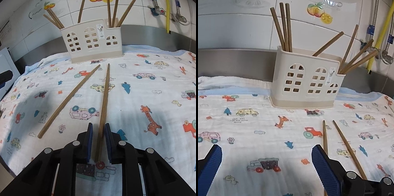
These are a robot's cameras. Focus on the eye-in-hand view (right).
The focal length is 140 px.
The cartoon-print cloth @ (243, 121) is at a depth of 27.3 cm.
In this image, the depth of the surface at (297, 100) is roughly 35.7 cm.
The cream utensil holder @ (307, 83) has a depth from the camera of 33.7 cm.
The image puts the surface at (321, 91) at a depth of 36.8 cm.
